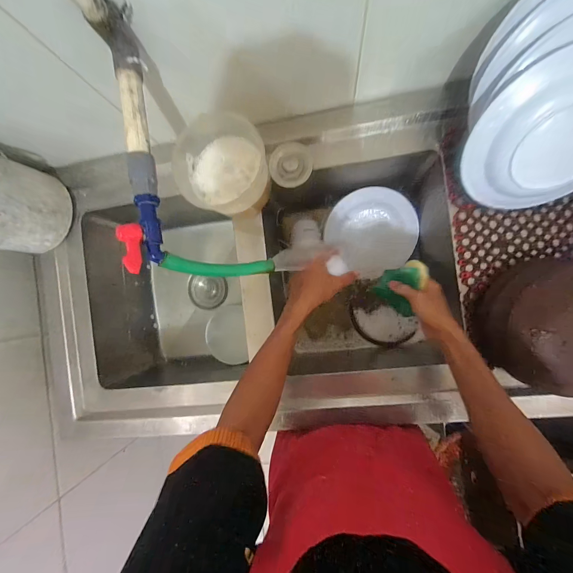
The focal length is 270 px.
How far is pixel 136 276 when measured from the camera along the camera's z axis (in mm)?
751

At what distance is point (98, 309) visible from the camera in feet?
2.09

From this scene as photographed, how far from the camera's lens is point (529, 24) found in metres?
0.34

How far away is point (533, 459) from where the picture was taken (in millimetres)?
323

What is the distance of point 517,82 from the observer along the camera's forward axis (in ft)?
1.17

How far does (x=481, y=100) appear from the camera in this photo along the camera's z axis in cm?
39.6

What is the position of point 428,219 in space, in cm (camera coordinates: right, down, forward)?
(34.1, -16.1, 65.7)

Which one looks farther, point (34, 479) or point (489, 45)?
point (34, 479)

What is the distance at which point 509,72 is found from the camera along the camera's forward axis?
1.174ft

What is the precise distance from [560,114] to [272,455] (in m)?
0.70

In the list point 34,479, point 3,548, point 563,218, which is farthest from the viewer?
point 34,479

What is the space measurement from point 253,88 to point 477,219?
1.463 feet

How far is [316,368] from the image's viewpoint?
71.2cm

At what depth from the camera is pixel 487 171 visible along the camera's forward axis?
41.7 cm

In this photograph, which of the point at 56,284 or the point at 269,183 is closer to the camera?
the point at 269,183

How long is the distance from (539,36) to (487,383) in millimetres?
444

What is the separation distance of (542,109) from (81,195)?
2.735 feet

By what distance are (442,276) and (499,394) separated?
36.3 cm

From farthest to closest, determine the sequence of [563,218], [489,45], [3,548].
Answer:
[3,548], [563,218], [489,45]

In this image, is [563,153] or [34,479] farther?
[34,479]

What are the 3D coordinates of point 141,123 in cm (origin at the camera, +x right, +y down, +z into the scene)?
(-17.4, -19.6, 32.9)

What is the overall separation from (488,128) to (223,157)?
0.41 m

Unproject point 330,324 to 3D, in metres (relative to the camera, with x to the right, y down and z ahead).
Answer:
(0.118, 0.102, 0.736)
